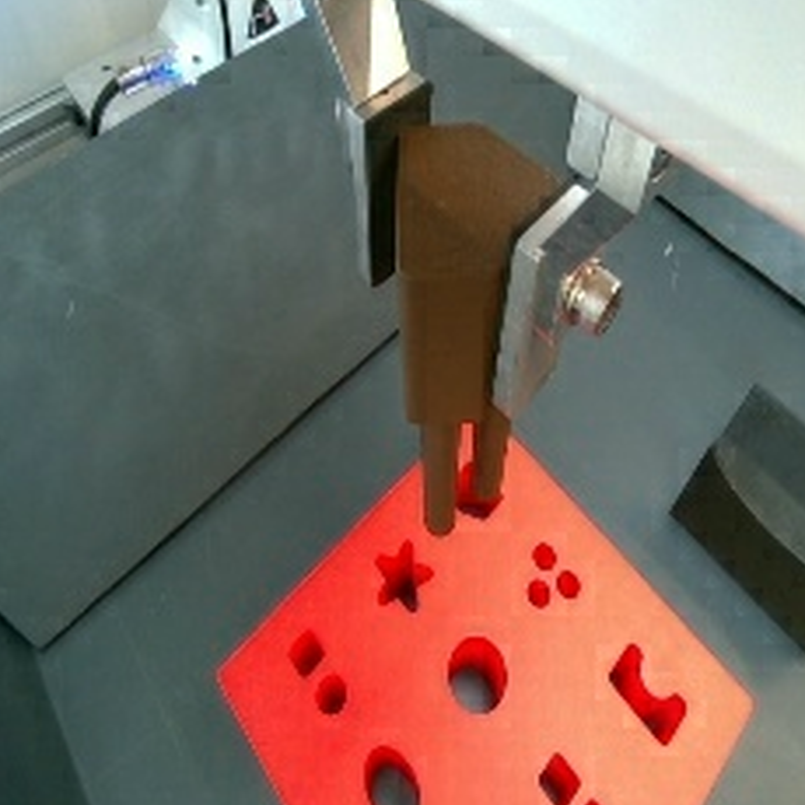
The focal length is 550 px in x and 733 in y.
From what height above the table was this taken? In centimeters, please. 38.0 cm.
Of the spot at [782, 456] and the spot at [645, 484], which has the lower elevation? The spot at [645, 484].
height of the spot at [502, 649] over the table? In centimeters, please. 4.9 cm.
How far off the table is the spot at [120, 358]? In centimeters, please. 8.9 cm.
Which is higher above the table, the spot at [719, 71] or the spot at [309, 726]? The spot at [719, 71].
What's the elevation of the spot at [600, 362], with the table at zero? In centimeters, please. 0.0 cm.
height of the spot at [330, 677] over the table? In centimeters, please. 4.7 cm.
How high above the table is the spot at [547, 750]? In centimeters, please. 4.9 cm.
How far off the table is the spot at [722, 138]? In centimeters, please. 34.1 cm.
